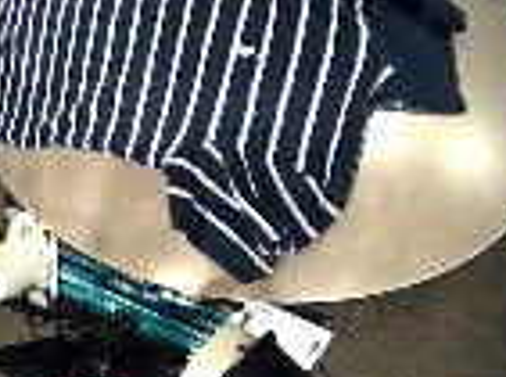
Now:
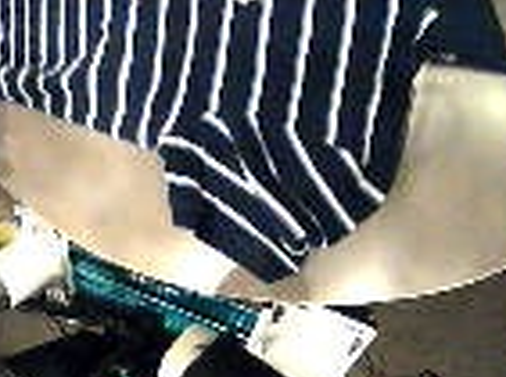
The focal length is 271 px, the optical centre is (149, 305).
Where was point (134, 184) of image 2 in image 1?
[138, 195]
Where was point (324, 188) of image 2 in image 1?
[292, 205]
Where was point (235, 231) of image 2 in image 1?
[220, 237]
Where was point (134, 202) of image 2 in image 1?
[136, 209]
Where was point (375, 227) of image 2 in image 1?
[331, 238]
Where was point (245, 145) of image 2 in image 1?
[235, 168]
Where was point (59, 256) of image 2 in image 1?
[46, 257]
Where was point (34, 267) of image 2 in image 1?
[21, 265]
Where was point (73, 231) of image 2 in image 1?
[71, 231]
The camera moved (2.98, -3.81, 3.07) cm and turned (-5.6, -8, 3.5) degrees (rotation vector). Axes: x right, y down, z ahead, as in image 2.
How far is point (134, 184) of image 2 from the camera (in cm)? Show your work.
In image 1: (138, 195)
Lens distortion: too large to triangulate
Estimated depth ~ 25.7 cm
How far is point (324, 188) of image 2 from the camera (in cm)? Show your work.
In image 1: (292, 205)
Lens distortion: too large to triangulate
Estimated depth ~ 17.0 cm
